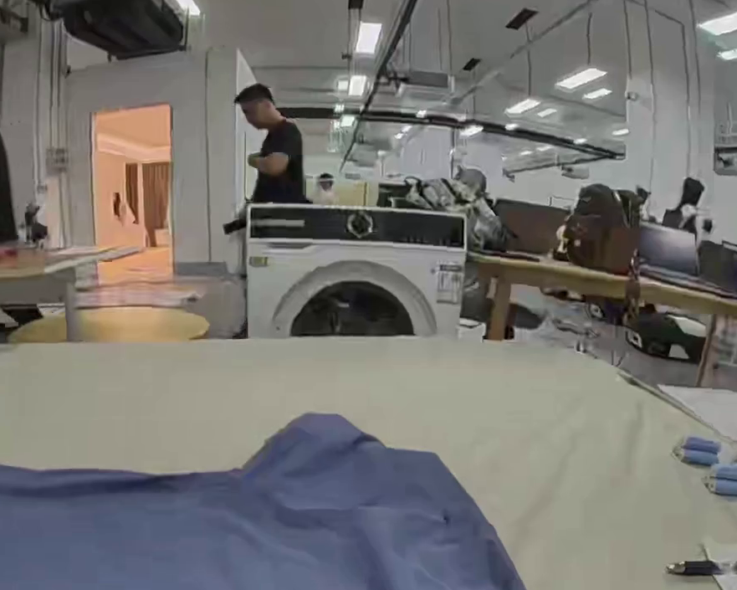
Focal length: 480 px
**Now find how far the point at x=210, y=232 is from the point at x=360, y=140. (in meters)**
Approximately 3.030m.

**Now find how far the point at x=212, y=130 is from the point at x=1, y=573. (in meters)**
Approximately 6.279m.

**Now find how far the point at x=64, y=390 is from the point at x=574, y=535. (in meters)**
Approximately 0.687m.

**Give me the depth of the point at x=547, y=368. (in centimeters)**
Approximately 87.0cm.

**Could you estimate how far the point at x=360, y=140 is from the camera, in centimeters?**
Approximately 764.3cm.

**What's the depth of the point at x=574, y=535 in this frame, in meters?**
Approximately 0.355m.

